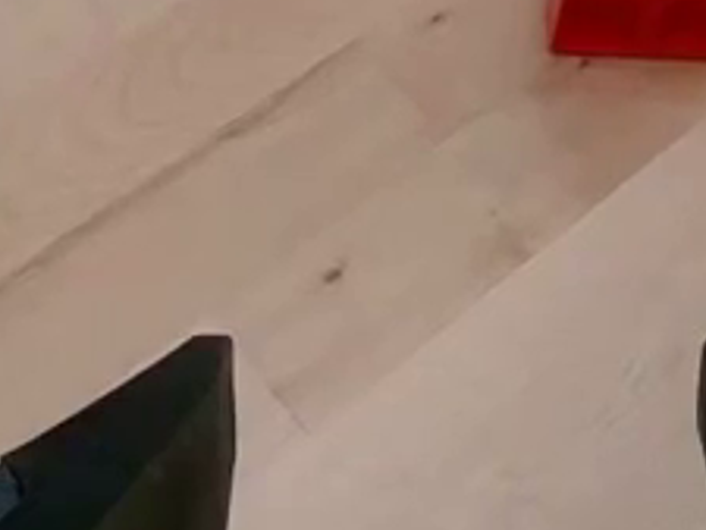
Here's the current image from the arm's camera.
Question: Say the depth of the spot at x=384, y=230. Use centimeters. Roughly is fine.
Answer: 31

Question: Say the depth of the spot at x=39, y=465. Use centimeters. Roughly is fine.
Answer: 8

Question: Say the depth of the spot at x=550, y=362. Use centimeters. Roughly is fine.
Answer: 30

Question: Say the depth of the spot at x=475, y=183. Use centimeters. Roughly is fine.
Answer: 32

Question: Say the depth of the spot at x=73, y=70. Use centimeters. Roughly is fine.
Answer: 34

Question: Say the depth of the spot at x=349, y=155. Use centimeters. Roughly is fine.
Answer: 32

